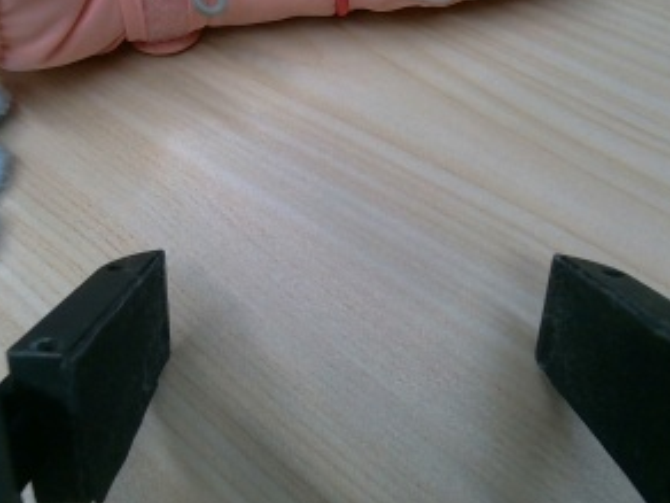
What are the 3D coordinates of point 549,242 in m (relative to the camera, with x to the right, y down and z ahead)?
(0.051, -0.002, 0.122)

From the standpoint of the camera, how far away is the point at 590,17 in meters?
0.162

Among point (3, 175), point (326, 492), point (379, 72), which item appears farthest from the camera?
point (379, 72)

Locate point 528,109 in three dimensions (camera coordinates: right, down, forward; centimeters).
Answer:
(5.4, -4.0, 14.2)

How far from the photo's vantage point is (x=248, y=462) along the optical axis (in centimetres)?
9.5

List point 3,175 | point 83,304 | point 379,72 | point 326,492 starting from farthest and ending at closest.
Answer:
point 379,72 → point 3,175 → point 326,492 → point 83,304

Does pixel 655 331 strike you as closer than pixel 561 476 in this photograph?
Yes

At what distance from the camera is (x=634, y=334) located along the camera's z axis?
72mm

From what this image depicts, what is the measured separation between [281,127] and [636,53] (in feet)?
0.365

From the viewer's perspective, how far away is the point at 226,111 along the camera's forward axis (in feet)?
0.446

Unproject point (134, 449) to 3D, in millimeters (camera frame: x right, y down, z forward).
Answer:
(-39, 38, 94)

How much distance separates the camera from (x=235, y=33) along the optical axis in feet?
0.495

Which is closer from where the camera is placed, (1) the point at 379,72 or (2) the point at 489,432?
(2) the point at 489,432

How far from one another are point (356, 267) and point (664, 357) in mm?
62

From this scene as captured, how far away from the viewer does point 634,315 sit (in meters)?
0.072

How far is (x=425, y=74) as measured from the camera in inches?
5.77

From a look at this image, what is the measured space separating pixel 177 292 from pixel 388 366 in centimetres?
4.9

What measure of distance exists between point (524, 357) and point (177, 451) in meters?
0.073

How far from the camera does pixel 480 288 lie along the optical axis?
0.115 meters

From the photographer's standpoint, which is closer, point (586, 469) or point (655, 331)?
point (655, 331)

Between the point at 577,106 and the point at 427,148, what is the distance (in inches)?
1.84

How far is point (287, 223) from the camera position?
120mm

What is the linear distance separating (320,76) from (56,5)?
2.73 inches
